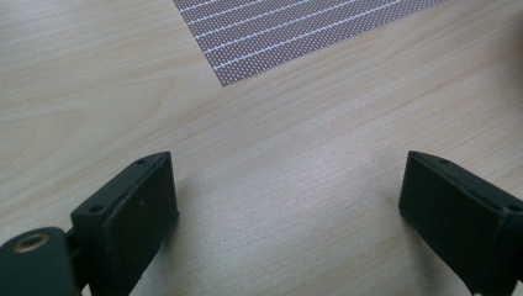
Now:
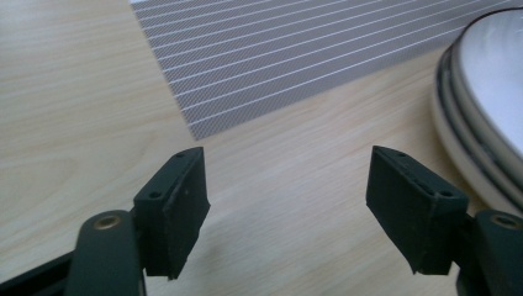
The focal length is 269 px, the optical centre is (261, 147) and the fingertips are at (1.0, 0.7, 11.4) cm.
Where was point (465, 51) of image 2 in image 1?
out of view
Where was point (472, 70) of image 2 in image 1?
out of view
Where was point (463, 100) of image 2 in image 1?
out of view
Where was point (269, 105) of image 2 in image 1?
[311, 43]
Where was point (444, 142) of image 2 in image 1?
out of view
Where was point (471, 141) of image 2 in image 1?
out of view
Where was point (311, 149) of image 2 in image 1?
[369, 93]
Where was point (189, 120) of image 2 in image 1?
[214, 63]
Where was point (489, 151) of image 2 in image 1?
out of view
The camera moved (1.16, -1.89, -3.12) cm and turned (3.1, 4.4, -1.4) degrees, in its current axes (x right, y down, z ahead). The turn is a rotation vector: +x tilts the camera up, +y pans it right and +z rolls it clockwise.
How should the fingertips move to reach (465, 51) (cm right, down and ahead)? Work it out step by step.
Same point in image 1: out of view, so can't triangulate
Depth by eye: about 15.1 cm
Right of the camera: about 11.6 cm
Down from the camera: about -5.5 cm
From the fingertips = (right, down, depth) - fingertips = (11.6, -5.5, 15.1) - (1.0, 0.7, 11.4) = (10.6, -6.2, 3.7) cm
Between the fingers? no
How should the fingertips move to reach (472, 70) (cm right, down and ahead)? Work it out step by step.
Same point in image 1: out of view, so can't triangulate
Depth by eye: about 14.2 cm
Right of the camera: about 11.3 cm
Down from the camera: about -4.2 cm
From the fingertips = (right, down, depth) - fingertips = (11.3, -4.2, 14.2) - (1.0, 0.7, 11.4) = (10.3, -4.9, 2.8) cm
Between the fingers? no
